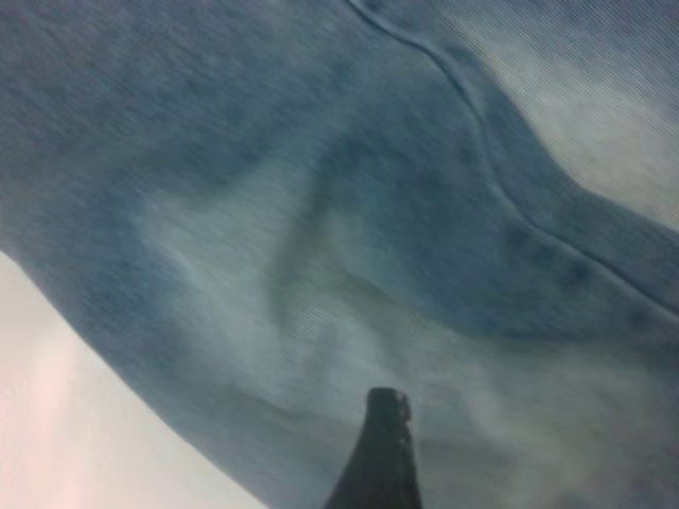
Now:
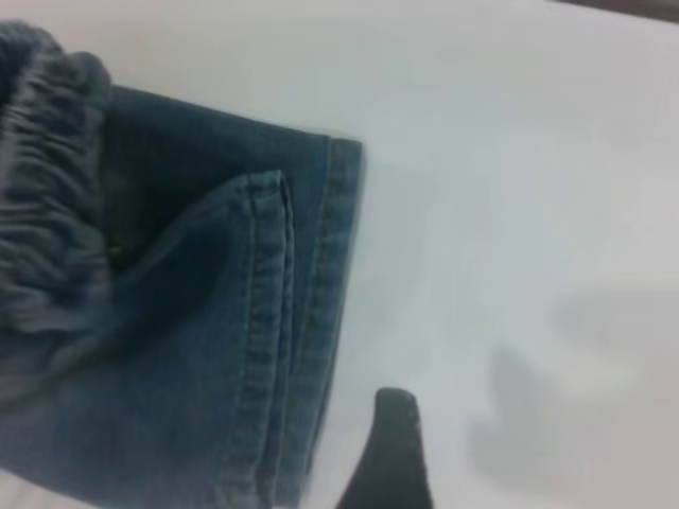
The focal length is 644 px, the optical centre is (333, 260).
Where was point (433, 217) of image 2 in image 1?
out of view
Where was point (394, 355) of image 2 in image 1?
out of view
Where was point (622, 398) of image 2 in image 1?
out of view
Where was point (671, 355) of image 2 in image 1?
out of view
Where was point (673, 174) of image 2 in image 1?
out of view
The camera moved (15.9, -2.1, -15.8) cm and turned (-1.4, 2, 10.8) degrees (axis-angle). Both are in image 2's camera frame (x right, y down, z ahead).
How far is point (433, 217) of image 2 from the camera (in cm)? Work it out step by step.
Match in image 1: out of view, so can't triangulate
Estimated depth ≈ 35.2 cm
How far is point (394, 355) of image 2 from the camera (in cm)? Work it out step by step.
Match in image 1: out of view, so can't triangulate
Estimated depth ≈ 34.5 cm
